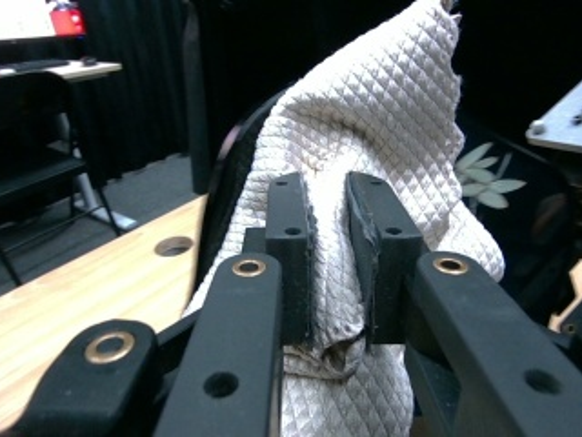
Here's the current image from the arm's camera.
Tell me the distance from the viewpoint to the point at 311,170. 11.6 centimetres.
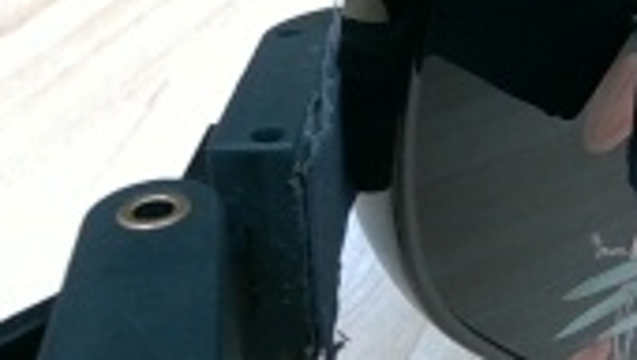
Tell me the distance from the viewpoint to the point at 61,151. 24.7 centimetres.
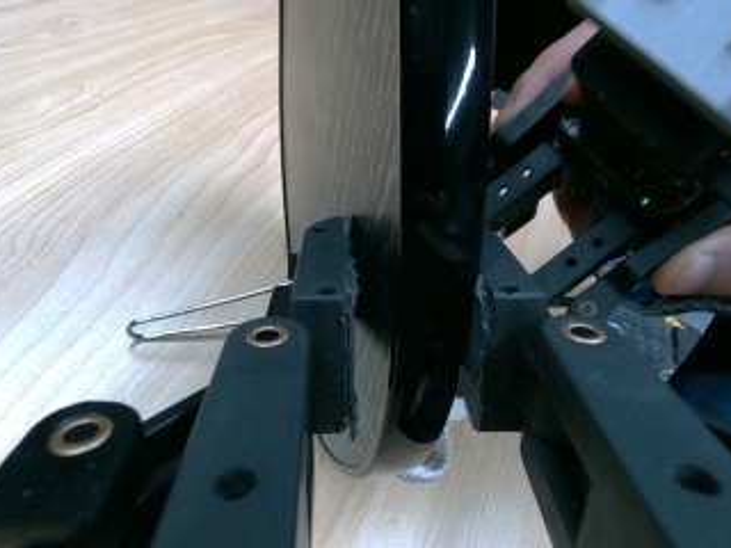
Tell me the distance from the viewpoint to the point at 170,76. 34.9 centimetres.
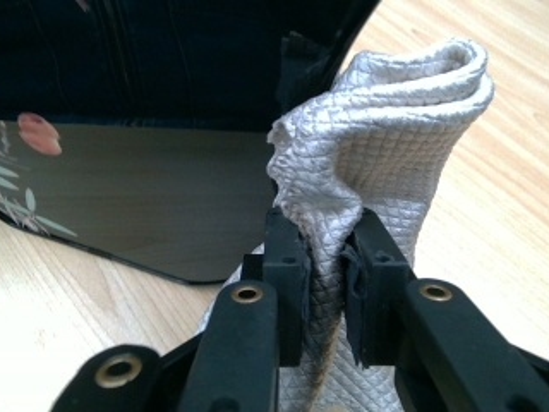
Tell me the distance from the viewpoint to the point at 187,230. 16.8 centimetres.
